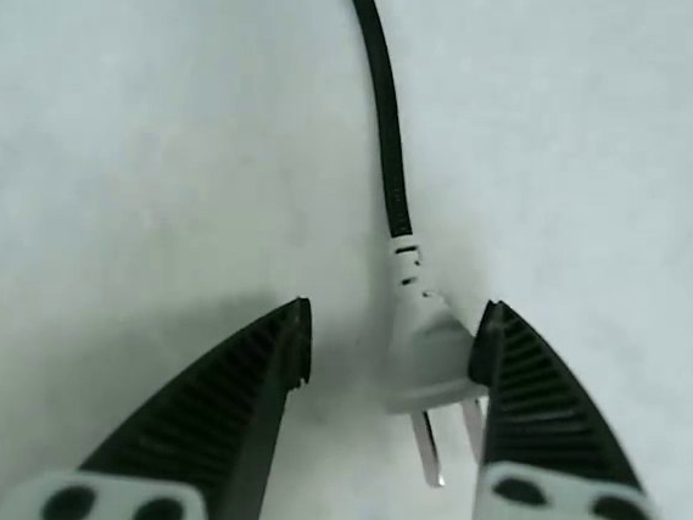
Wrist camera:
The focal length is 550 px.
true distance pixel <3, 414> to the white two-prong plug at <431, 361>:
3.9 in
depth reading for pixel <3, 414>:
5.0 in
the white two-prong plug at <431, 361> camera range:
5.0 in
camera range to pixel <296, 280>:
5.4 in
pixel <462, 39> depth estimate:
5.9 in
